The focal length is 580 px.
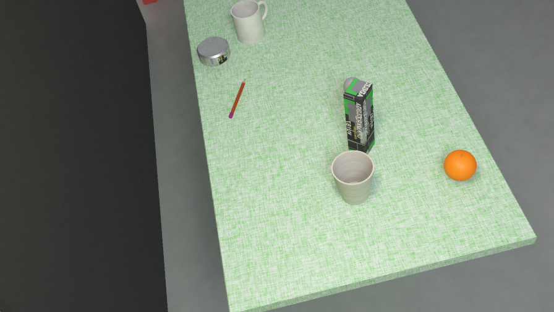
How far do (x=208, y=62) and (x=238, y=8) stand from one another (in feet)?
0.553

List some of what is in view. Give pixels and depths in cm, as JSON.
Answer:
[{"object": "mug", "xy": [251, 25], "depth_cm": 151.2}, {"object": "pencil", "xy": [237, 99], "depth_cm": 142.8}, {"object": "can", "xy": [213, 51], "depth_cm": 151.2}, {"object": "cup", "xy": [353, 173], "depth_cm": 121.4}]

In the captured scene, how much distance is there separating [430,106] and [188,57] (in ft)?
4.960

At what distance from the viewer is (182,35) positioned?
2.708 meters

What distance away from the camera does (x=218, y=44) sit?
1526 mm

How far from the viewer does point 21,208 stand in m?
1.032

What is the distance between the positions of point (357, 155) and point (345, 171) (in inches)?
1.98

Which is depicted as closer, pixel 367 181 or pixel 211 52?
pixel 367 181

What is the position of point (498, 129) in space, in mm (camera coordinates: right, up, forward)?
(796, 95, 2098)

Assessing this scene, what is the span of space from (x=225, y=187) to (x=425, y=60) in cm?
58.2

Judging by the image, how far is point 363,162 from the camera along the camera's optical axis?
118.1 centimetres

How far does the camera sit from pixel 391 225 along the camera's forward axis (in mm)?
1160

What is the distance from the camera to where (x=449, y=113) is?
131.0cm

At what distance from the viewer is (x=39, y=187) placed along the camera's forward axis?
112.9cm

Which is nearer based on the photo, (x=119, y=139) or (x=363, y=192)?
(x=363, y=192)

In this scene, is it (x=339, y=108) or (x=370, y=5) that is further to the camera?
(x=370, y=5)

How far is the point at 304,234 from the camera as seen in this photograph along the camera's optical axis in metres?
1.178

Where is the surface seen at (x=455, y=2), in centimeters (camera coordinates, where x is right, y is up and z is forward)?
(78.4, 67.0, 255.1)
